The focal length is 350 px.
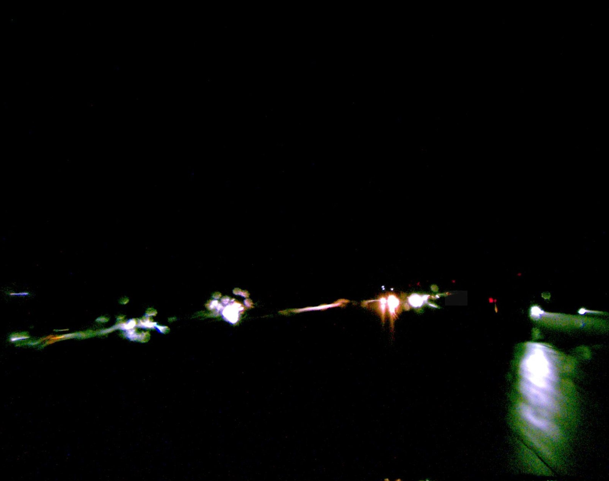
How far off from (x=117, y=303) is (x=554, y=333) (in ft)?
102

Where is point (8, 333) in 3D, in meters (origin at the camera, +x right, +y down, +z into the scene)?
(-15.20, 5.21, 21.20)

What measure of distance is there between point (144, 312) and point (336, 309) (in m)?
19.4

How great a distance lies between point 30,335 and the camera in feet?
70.6

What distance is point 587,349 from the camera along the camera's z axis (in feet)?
28.2

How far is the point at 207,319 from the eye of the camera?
3198 centimetres

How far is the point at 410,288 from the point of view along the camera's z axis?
3.90m

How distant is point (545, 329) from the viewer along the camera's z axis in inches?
500

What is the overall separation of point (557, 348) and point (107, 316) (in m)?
30.0

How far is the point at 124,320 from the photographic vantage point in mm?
31532

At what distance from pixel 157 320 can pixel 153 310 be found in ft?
26.2

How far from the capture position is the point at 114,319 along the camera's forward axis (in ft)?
97.4

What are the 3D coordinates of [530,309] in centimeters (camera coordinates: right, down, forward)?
(983, 287, 1326)

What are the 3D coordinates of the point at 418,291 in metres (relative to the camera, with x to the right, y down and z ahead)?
(1.38, 0.60, 3.96)

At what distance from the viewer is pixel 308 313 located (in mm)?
28883

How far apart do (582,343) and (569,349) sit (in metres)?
1.58

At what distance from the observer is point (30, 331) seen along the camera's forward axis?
21585 mm
